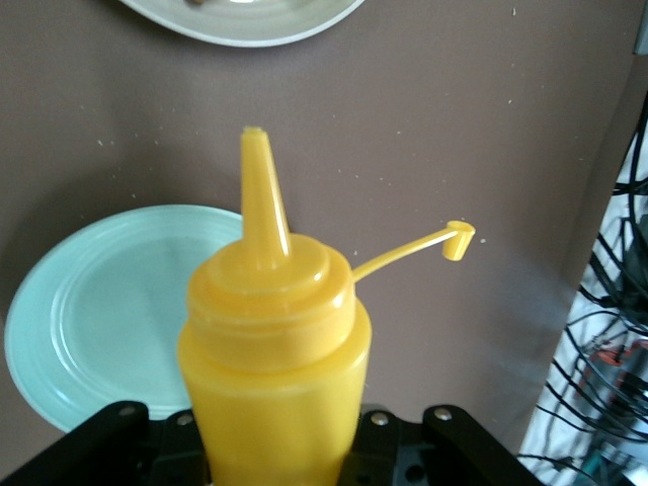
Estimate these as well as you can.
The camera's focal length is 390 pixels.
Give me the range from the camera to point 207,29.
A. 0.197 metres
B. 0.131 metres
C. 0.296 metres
A. 0.197 metres
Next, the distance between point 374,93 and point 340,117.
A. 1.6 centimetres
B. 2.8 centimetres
B. 2.8 centimetres
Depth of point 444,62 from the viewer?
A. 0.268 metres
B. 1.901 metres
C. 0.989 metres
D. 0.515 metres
A. 0.268 metres
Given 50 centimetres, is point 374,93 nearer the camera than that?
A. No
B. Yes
B. Yes
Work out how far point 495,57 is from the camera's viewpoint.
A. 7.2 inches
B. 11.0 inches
B. 11.0 inches
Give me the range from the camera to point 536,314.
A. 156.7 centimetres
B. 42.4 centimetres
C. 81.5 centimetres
B. 42.4 centimetres
